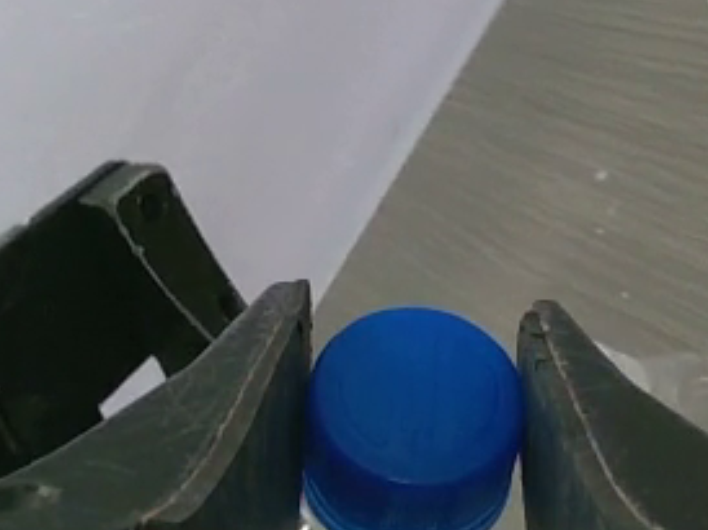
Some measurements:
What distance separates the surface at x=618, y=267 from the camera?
0.624 metres

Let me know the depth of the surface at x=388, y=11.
0.878 metres

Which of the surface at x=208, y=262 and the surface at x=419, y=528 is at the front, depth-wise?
The surface at x=419, y=528

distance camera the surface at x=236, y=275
0.905 metres

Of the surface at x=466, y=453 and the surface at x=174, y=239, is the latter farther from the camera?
Yes

